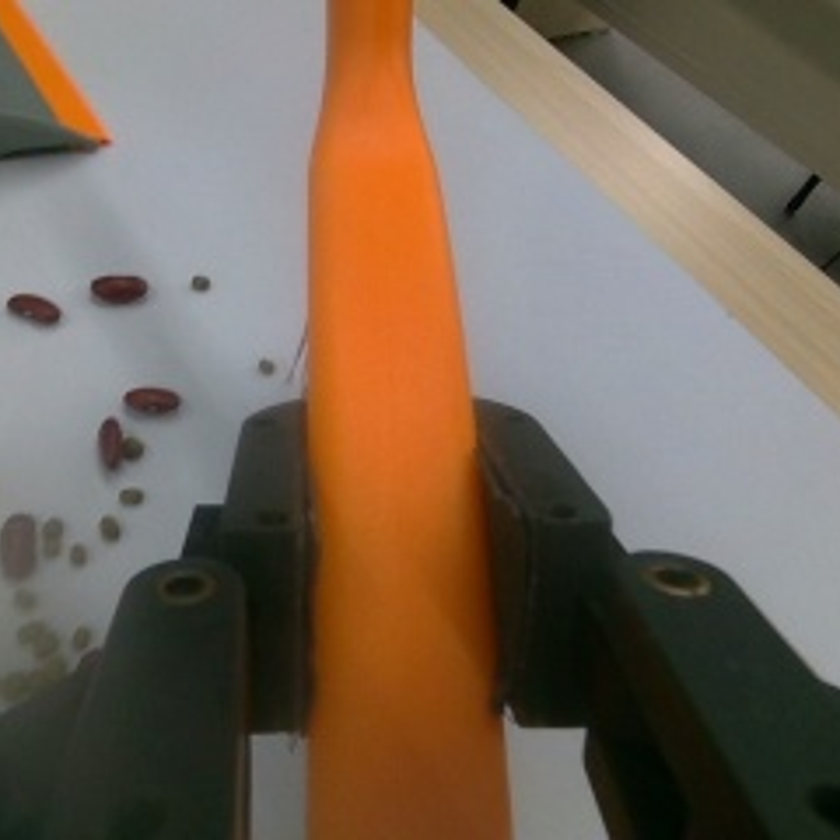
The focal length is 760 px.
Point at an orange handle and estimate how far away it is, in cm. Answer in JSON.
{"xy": [397, 435], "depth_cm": 8.7}
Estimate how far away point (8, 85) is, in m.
0.27
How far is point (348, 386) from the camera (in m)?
0.09
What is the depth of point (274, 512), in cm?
7.8
